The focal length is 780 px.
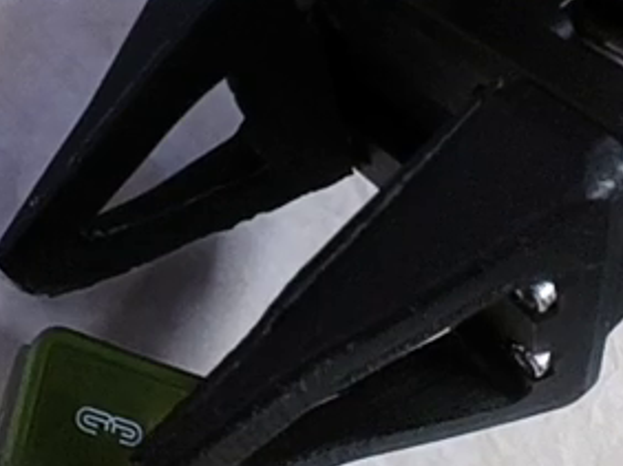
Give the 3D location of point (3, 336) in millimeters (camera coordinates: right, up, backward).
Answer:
(-58, -21, -140)

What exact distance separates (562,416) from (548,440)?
13 millimetres

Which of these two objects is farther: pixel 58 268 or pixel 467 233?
pixel 58 268

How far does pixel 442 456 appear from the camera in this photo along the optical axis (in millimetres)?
202

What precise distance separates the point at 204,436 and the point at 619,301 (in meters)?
0.063

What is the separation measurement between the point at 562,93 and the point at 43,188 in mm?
89

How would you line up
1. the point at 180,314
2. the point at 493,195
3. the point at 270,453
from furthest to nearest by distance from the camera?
the point at 180,314 → the point at 270,453 → the point at 493,195

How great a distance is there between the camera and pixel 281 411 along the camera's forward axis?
102mm

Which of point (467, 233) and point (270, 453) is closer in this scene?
point (467, 233)

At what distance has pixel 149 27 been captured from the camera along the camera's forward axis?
13.4 centimetres

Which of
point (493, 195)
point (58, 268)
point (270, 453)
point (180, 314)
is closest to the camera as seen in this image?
point (493, 195)

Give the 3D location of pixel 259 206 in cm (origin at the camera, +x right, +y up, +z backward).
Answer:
(-1.1, 0.6, -16.5)

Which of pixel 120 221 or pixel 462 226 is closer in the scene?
pixel 462 226

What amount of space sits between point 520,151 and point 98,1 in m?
0.135

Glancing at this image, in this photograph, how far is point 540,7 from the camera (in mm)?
103

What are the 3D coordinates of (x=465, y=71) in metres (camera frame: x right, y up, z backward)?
(0.022, 0.023, -0.109)

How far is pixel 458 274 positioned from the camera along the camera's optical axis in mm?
92

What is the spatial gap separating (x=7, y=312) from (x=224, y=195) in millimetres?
50

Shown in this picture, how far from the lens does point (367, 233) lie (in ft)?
0.321

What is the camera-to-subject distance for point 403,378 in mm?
125

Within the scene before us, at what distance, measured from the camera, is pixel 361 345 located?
9.6cm

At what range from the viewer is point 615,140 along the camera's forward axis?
8.7cm

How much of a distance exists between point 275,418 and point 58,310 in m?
0.066
